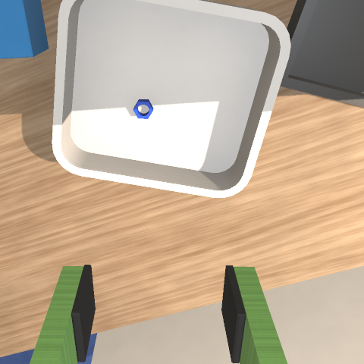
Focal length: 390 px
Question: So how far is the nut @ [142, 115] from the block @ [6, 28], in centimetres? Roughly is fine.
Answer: 11

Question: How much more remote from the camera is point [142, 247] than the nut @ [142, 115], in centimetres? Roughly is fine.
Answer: 6

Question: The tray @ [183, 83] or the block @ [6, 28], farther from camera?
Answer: tray

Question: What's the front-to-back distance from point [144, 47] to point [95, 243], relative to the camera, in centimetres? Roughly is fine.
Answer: 8

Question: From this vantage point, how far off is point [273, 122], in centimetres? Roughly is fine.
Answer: 30

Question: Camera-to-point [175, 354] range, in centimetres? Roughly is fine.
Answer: 72

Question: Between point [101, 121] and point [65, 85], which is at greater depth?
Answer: point [101, 121]

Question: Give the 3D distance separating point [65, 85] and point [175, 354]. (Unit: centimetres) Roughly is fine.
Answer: 60

